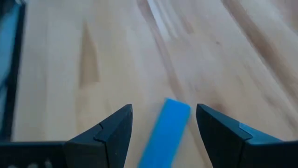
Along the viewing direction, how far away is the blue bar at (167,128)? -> approximately 13.8 cm
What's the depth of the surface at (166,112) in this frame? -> approximately 14.3 cm
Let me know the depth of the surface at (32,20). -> approximately 27.9 cm
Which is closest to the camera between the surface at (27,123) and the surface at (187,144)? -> the surface at (187,144)
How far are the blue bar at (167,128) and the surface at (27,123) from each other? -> approximately 18.9 cm
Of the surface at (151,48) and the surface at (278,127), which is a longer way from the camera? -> the surface at (151,48)
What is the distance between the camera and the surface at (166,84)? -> approximately 17.1 cm
